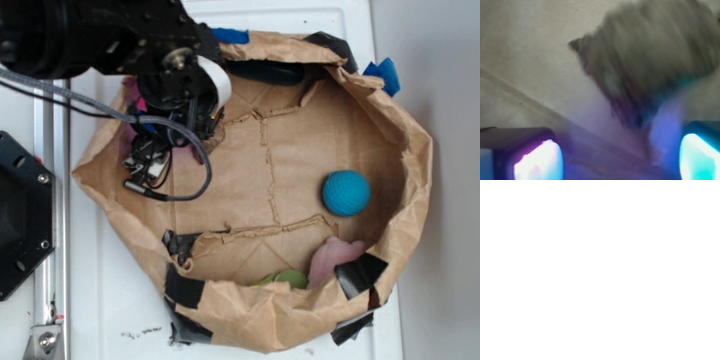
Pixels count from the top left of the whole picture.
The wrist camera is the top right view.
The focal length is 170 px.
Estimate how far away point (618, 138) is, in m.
0.07
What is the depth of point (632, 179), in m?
0.07
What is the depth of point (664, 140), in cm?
6.7
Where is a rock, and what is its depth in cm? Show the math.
Position in the image: (652, 62)
Edge pixels: (600, 89), (707, 7)
Apparent size = sqrt((707 - 600)**2 + (89 - 7)**2) = 135 px
True size ~ 5.1 cm
Depth = focal length * true size / apparent size = 170 * 5.1 / 135 = 6.4 cm
